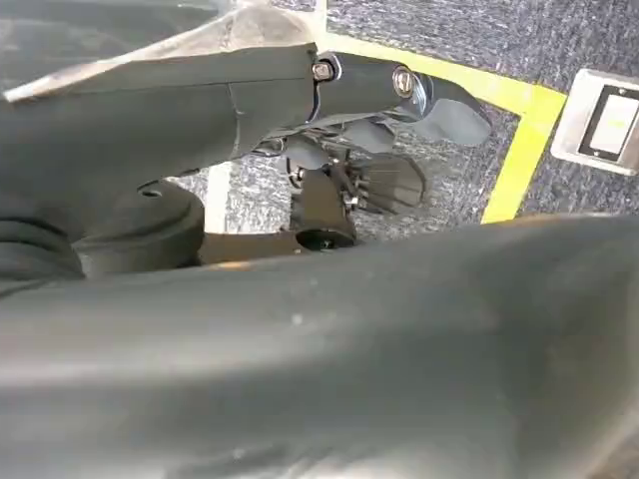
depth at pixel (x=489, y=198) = 0.564 meters
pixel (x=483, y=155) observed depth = 0.551 meters
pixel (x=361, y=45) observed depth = 0.566 meters
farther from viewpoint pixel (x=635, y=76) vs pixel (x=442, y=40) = pixel (x=442, y=40)
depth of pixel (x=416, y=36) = 0.537 meters
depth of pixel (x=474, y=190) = 0.570 meters
